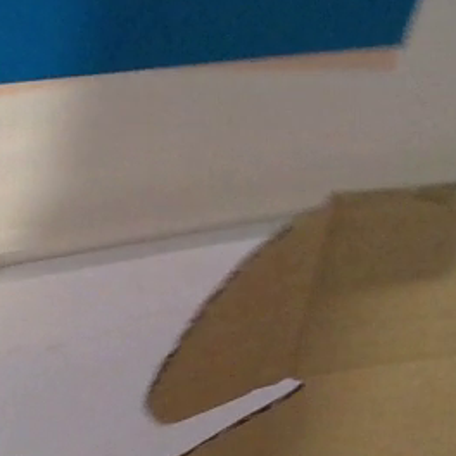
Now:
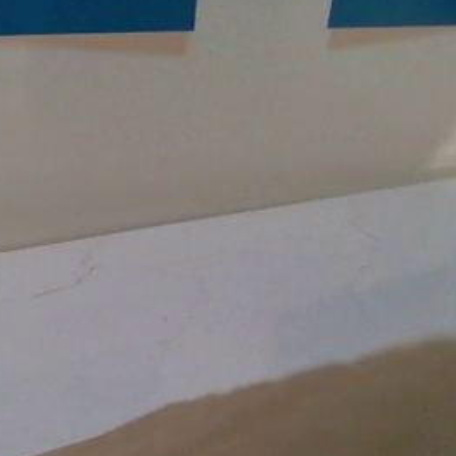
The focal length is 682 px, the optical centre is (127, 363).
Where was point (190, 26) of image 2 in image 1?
[400, 42]
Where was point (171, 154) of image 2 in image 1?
[352, 153]
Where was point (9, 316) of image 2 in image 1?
hidden
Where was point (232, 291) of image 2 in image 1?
hidden
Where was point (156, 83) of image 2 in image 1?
[354, 93]
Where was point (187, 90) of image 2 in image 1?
[381, 98]
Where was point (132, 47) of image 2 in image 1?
[339, 63]
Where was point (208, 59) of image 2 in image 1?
[408, 69]
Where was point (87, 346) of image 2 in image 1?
hidden
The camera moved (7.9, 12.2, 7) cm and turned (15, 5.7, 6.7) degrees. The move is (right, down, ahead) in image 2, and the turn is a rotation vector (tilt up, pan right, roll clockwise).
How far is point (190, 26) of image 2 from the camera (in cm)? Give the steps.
Same point in image 1: (400, 42)
Lens distortion: small
Without the rotation = (400, 42) rotated by (-15, -5.7, -6.7) degrees = (280, 224)
Parallax in y = 224 − 26 = 198 px
Pixels from centre = 224 − 363 = -139 px
Depth = (focal length × move down − pixels from centre × move ahead) / parallax = (682 × 12.2 − (-139) × 7) / 198 = (8320.4 − (-973)) / 198 = 9293.4 / 198 = 46.9 cm
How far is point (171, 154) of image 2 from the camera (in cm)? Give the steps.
Same point in image 1: (352, 153)
Lens distortion: small
Without the rotation = (352, 153) rotated by (-15, -5.7, -6.7) degrees = (256, 321)
Parallax in y = 321 − 154 = 167 px
Pixels from centre = 321 − 363 = -42 px
Depth = (focal length × move down − pixels from centre × move ahead) / parallax = (682 × 12.2 − (-42) × 7) / 167 = (8320.4 − (-294)) / 167 = 8614.4 / 167 = 51.6 cm
